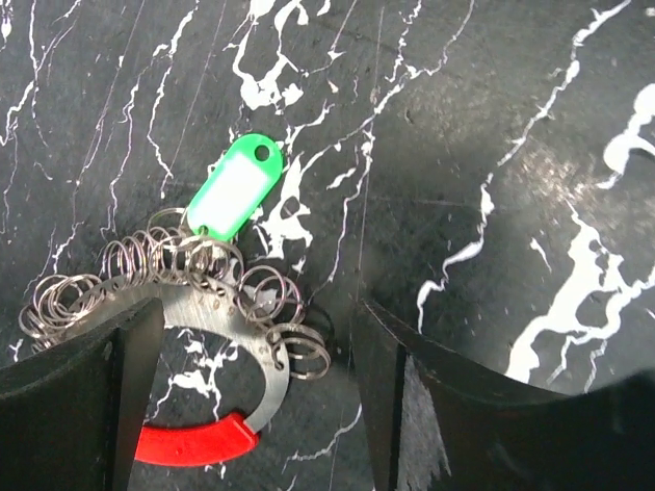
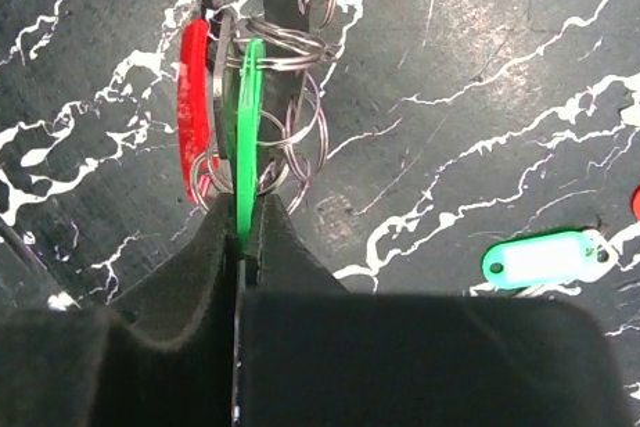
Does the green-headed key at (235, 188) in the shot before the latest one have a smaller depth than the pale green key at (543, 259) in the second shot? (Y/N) Y
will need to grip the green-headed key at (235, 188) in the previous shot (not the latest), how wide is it 2.2 centimeters
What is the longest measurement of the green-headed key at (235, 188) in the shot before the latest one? 4.6 centimeters
